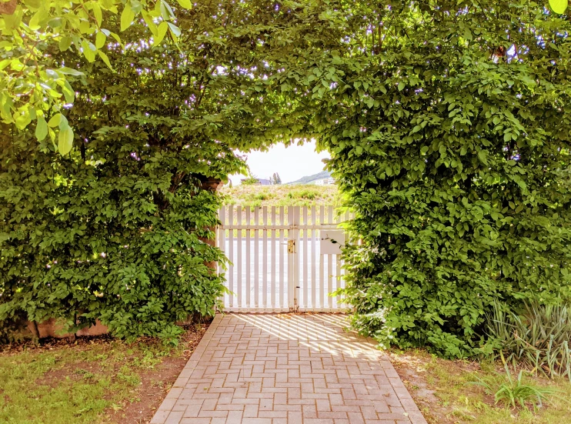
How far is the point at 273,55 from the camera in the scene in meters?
4.45

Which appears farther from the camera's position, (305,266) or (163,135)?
(305,266)

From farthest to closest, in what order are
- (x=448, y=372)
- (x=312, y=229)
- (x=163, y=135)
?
(x=312, y=229) > (x=163, y=135) > (x=448, y=372)

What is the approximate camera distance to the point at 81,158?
4699 mm

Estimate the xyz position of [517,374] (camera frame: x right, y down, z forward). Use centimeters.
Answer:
(245, 171, 396)

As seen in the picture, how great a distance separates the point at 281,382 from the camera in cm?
376

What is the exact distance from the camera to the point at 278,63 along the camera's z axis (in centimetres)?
448

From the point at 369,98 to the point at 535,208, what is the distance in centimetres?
229

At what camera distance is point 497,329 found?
4.38 m

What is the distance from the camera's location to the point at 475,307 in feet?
14.5

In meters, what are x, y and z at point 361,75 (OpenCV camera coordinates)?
(0.88, -1.58, 4.36)

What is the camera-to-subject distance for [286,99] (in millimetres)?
4918

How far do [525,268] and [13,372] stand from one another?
579cm

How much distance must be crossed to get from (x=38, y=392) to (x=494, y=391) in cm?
433

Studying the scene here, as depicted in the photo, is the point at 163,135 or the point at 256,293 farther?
the point at 256,293

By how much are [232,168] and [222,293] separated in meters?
1.85

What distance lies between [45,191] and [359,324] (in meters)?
4.25

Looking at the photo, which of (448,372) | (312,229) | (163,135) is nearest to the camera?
(448,372)

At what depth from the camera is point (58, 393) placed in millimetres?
3533

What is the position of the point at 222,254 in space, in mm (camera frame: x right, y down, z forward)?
(-869, 587, 5207)

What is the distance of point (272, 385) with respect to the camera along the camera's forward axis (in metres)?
3.68

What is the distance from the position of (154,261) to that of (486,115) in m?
4.21

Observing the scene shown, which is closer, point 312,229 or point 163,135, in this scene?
point 163,135
